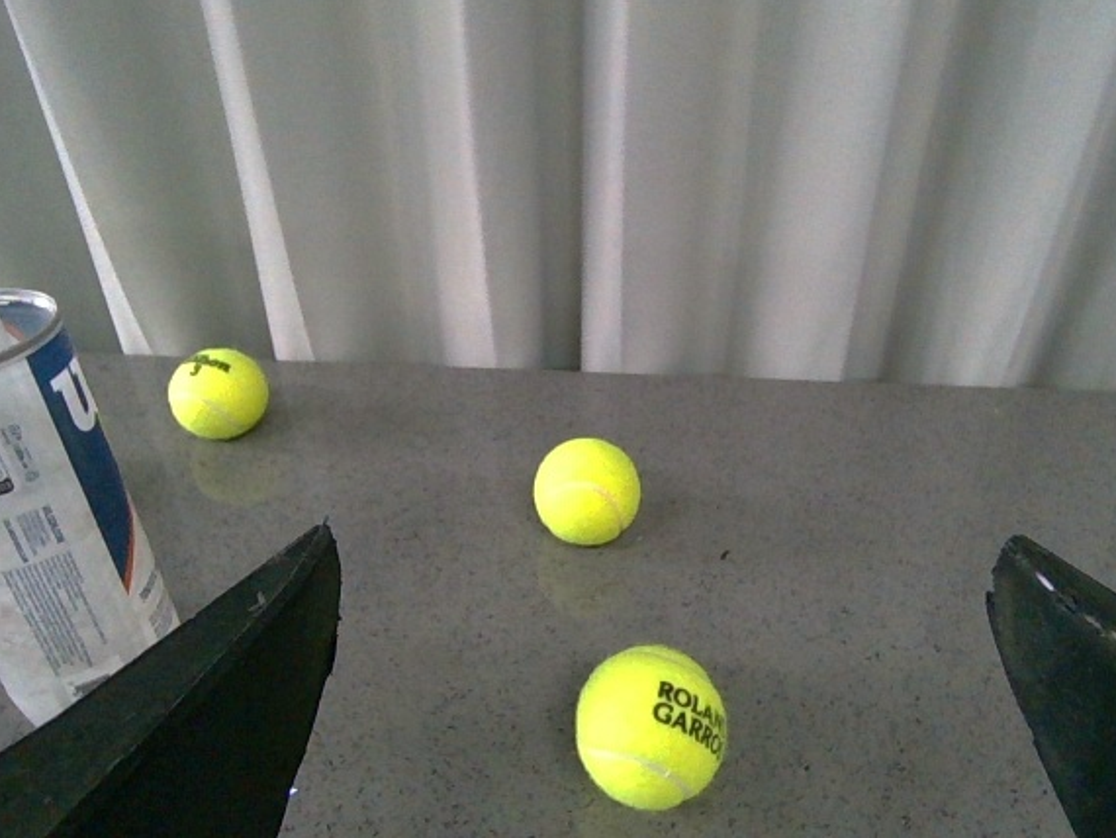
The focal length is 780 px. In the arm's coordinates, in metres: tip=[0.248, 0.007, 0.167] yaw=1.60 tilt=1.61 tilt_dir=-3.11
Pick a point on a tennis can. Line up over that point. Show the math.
Tennis can: at (63, 588)
Going straight down, the gripper lands: below the image
Offset right in the image ~ -0.230 m
Offset up in the image ~ 0.164 m
Image right, in the arm's axes = (cos(yaw), sin(yaw)) = (cos(1.60), sin(1.60)) = (-0.029, 1.000)
Image up, in the arm's axes = (-sin(yaw), cos(yaw)) = (-1.000, -0.029)
Move = offset right * image right + offset up * image up = -0.230 * (-0.029, 1.000) + 0.164 * (-1.000, -0.029) = (-0.157, -0.235) m
New position = tip + move = (0.248, 0.007) + (-0.157, -0.235) = (0.091, -0.228) m
Length of the move = sqrt((-0.157)**2 + (-0.235)**2) = 0.283 m
Lined up already (within 0.02 m)? 0.283 >= 0.02, so no
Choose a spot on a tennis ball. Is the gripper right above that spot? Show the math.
Tennis ball: at (651, 719)
Going straight down, the gripper lands: below the image
Offset right in the image ~ 0.012 m
Offset up in the image ~ 0.146 m
Image right, in the arm's axes = (cos(yaw), sin(yaw)) = (cos(1.60), sin(1.60)) = (-0.029, 1.000)
Image up, in the arm's axes = (-sin(yaw), cos(yaw)) = (-1.000, -0.029)
Move = offset right * image right + offset up * image up = 0.012 * (-0.029, 1.000) + 0.146 * (-1.000, -0.029) = (-0.146, 0.008) m
New position = tip + move = (0.248, 0.007) + (-0.146, 0.008) = (0.102, 0.015) m
Length of the move = sqrt((-0.146)**2 + 0.008**2) = 0.146 m
Lined up (within 0.02 m)? 0.146 >= 0.02, so no
